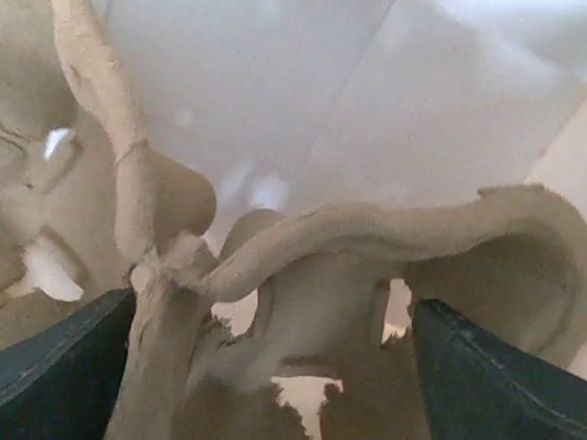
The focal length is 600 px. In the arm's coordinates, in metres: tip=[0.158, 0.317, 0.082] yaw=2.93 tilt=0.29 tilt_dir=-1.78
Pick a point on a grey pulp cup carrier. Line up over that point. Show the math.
Grey pulp cup carrier: pixel (328, 395)
Going straight down, the gripper lands at: (271, 313)
Offset right in the picture ≈ 0.015 m
Offset up in the picture ≈ -0.011 m
Picture right, in the arm's axes = (cos(yaw), sin(yaw)) = (cos(2.93), sin(2.93)) = (-0.978, 0.210)
Picture up, in the arm's axes = (-sin(yaw), cos(yaw)) = (-0.210, -0.978)
Move = offset right × picture right + offset up × picture up = 0.015 × (-0.978, 0.210) + (-0.011) × (-0.210, -0.978) = (-0.012, 0.014) m
Goal = tip + move = (0.158, 0.317) + (-0.012, 0.014) = (0.146, 0.331) m
Distance to move = √((-0.012)² + 0.014²) = 0.018 m
Lined up already (within 0.02 m)? 0.018 < 0.02, so yes
